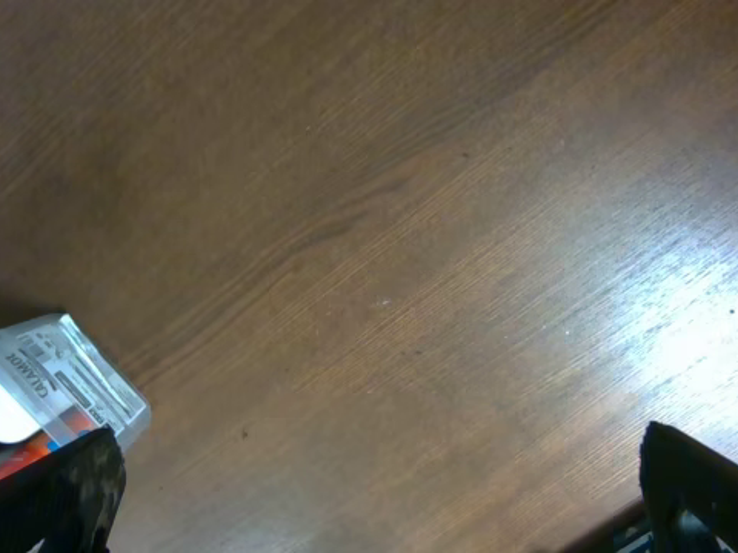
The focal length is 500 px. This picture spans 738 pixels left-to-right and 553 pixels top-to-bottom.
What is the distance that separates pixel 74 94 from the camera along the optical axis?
0.348m

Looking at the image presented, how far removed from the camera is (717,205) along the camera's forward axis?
13.84 inches

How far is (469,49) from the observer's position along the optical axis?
1.103 feet

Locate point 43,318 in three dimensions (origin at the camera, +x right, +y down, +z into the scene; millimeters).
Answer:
(-236, 31, 358)

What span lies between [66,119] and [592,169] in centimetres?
37.5

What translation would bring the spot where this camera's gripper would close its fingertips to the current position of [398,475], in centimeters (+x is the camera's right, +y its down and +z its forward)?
(2.5, 12.4, 30.3)

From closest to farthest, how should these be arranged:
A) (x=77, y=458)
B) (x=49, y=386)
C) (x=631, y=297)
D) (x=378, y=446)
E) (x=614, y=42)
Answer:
(x=77, y=458) → (x=49, y=386) → (x=614, y=42) → (x=631, y=297) → (x=378, y=446)

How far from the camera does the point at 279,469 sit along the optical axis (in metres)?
0.400

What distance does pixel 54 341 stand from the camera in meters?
0.341

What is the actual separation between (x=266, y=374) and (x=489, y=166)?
22.6 cm

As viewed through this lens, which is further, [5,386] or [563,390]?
[563,390]

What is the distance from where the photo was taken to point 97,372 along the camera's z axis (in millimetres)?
359

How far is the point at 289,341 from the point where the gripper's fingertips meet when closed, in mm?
290

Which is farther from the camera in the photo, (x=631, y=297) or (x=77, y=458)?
(x=631, y=297)

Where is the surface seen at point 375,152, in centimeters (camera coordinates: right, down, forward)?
(0.5, -8.7, 35.1)

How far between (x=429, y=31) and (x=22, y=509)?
1.132 feet

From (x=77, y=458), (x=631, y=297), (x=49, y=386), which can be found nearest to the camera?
(x=77, y=458)

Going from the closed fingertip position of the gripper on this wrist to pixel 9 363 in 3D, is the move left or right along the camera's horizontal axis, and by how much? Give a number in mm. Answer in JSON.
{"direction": "left", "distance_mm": 215}

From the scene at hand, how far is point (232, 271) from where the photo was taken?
1.212 ft

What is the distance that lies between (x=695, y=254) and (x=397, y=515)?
0.302 metres

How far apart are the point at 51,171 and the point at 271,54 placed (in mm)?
183

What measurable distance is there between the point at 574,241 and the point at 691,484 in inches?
11.96

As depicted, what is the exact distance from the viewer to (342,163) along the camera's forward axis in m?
0.353

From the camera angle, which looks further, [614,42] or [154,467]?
[154,467]

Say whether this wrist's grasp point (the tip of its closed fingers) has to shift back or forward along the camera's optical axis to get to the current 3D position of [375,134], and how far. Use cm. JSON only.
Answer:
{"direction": "forward", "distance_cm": 25.3}

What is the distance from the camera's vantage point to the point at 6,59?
13.59 inches

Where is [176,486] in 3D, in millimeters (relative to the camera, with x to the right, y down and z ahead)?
(-158, 172, 406)
